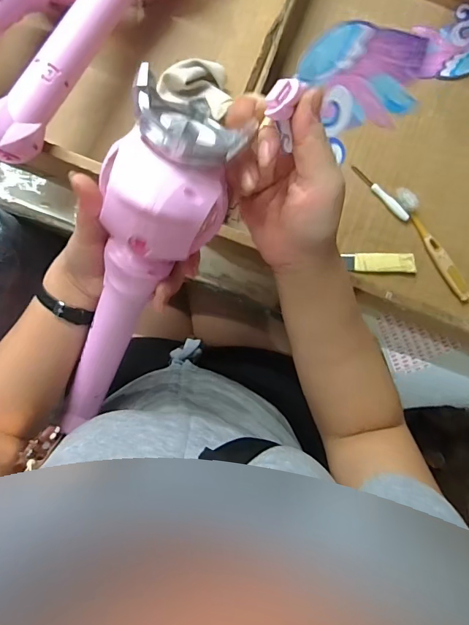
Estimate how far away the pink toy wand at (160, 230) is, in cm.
32.5
